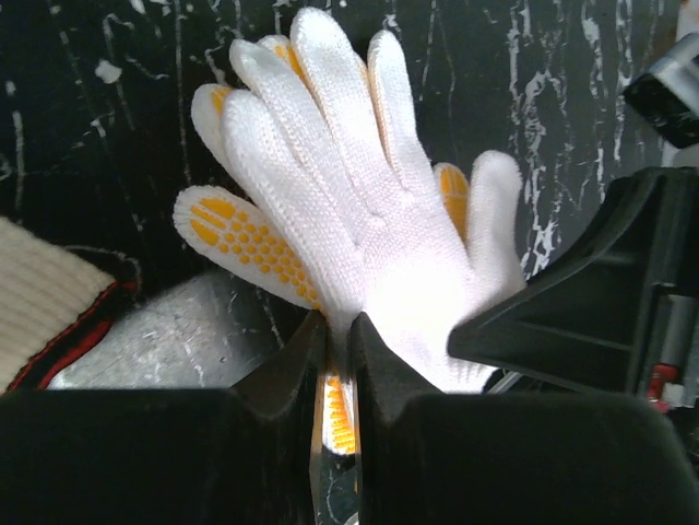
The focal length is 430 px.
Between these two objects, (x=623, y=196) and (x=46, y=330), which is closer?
(x=46, y=330)

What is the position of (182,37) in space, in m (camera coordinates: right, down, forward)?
(-0.053, -0.077, 0.143)

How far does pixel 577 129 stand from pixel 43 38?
0.337 m

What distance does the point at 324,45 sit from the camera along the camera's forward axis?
0.532 feet

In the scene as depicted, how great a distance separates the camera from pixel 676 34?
1.322 ft

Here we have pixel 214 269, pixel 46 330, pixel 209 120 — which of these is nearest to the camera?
pixel 46 330

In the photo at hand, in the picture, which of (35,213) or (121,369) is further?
(121,369)

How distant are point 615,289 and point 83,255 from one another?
0.702 ft

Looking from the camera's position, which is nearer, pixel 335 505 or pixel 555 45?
pixel 335 505

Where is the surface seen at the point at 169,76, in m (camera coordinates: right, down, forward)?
(-0.058, -0.064, 0.143)

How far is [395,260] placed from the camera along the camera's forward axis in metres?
0.176

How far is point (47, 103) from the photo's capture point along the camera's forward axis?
125 mm

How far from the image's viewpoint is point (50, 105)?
125 mm

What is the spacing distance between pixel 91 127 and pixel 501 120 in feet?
0.739

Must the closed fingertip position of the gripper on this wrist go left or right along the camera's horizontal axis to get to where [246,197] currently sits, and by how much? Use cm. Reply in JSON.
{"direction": "left", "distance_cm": 3.6}

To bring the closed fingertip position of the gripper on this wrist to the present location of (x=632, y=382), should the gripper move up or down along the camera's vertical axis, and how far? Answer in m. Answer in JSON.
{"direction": "down", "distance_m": 0.030}

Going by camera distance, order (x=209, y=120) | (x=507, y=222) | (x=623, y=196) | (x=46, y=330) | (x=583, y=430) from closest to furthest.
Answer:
(x=583, y=430) → (x=46, y=330) → (x=209, y=120) → (x=623, y=196) → (x=507, y=222)

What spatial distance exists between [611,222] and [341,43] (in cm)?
14.0

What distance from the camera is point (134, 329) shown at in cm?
15.5

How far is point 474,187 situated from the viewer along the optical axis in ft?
0.689

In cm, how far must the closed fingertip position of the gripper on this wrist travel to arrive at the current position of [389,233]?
4.5

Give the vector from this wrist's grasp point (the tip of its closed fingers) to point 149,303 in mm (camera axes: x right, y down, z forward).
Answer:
(-69, -5, 6)

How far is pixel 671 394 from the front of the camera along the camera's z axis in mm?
169

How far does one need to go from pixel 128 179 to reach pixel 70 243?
27 mm

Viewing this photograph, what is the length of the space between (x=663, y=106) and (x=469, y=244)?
0.110 metres

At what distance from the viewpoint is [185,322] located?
166 millimetres

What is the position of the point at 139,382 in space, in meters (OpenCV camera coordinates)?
(-0.076, 0.043, 0.160)
